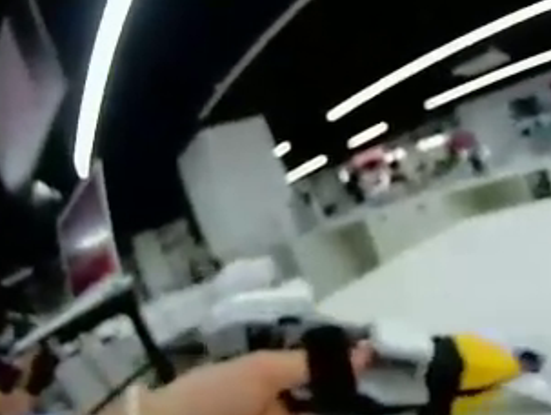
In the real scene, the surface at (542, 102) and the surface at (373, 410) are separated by 5.26 m, point to point.
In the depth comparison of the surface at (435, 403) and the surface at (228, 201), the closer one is the surface at (435, 403).
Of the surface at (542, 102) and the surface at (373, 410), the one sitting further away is the surface at (542, 102).
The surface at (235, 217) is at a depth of 4.36 m.
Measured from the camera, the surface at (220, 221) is 4.38 m away.
